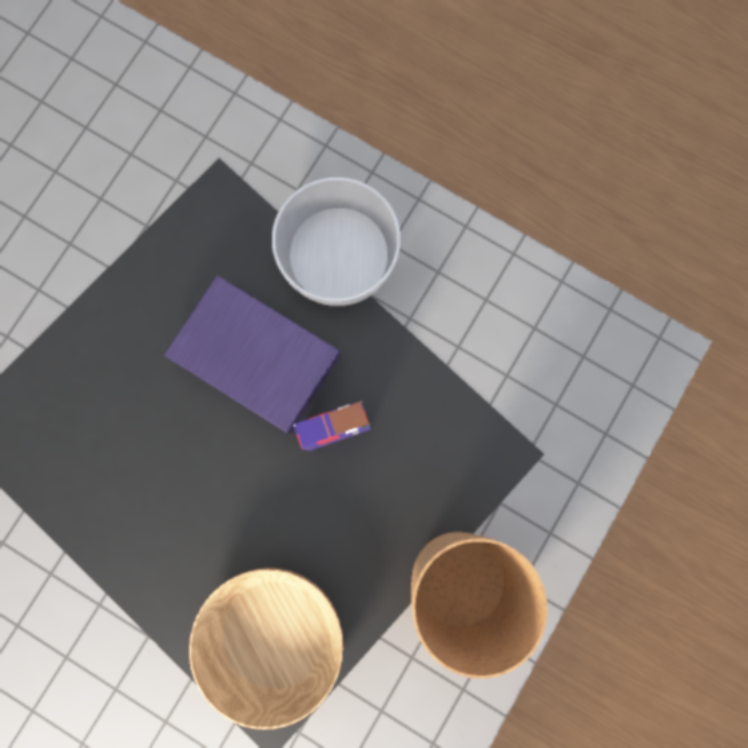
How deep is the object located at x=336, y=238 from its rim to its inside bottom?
0.045 meters
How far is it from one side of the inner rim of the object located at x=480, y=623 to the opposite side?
0.088 meters
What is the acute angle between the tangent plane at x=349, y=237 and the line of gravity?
90 deg
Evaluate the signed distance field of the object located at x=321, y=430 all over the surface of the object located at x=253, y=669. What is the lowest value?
0.096 meters
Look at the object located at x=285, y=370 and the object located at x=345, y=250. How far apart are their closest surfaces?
0.024 meters
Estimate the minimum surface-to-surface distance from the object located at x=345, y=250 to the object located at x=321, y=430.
0.084 meters
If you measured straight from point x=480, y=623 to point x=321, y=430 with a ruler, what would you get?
0.212 meters
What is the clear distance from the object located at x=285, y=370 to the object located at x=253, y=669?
0.108 meters
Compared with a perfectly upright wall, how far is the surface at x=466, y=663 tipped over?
2 deg
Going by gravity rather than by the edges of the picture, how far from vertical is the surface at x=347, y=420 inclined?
90 deg
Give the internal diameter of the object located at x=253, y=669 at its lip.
0.115 meters
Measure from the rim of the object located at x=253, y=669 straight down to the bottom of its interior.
0.044 meters
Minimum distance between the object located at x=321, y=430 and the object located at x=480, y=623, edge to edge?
0.102 meters
